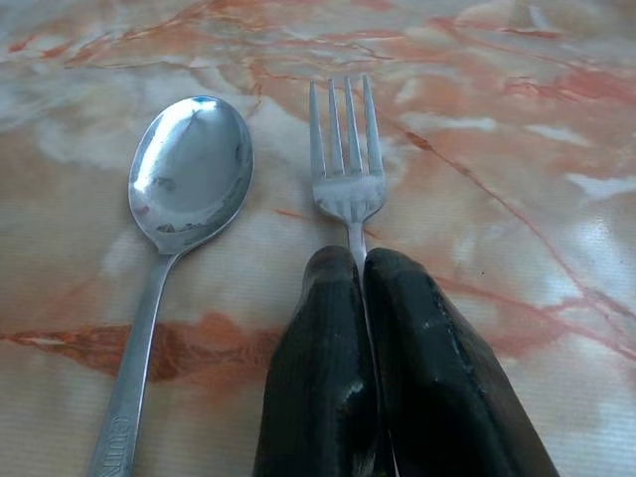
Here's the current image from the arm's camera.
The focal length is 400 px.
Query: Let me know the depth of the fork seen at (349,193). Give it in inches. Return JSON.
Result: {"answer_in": 5.0}
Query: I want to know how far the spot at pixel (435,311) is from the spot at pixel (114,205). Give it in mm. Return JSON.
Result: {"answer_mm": 106}
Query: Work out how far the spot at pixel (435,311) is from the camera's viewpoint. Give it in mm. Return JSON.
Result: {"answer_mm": 72}
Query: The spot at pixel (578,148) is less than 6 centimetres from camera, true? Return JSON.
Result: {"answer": false}
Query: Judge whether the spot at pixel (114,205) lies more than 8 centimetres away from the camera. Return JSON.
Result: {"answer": true}
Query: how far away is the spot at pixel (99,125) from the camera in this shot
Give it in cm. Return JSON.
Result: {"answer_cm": 15.6}
